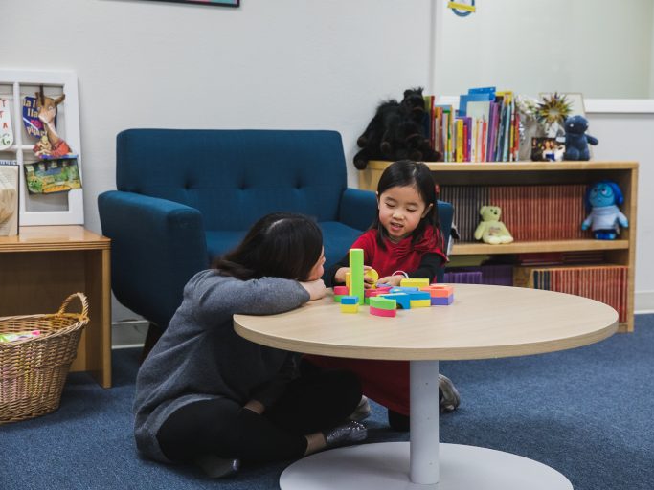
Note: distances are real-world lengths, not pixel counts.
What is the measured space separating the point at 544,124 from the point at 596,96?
0.49 metres

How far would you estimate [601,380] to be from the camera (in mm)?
2790

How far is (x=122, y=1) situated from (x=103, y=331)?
128cm

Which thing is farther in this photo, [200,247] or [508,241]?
[508,241]

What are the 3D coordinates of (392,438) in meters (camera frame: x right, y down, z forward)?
(0.17, 0.50, 2.20)

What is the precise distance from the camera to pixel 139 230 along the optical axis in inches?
104

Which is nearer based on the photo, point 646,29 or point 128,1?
point 128,1

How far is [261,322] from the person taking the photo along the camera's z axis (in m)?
1.65

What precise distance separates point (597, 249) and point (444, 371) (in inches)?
43.2

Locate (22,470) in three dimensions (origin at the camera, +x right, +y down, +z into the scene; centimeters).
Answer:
(-70, 52, 199)

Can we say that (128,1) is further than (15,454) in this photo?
Yes

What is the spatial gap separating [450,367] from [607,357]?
1.99 ft

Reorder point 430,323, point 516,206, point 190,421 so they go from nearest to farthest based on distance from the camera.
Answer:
point 430,323
point 190,421
point 516,206

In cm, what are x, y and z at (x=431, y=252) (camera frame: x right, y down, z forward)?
(28, 2, 227)

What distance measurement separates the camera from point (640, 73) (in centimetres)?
404

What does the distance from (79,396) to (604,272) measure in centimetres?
216

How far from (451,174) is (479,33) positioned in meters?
0.63

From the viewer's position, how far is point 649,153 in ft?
13.1

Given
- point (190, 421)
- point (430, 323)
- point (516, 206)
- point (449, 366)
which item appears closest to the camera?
point (430, 323)

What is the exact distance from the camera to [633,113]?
395cm

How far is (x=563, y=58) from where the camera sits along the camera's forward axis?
3.89 meters

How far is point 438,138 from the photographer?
11.2 feet

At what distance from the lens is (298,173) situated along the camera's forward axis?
10.8ft
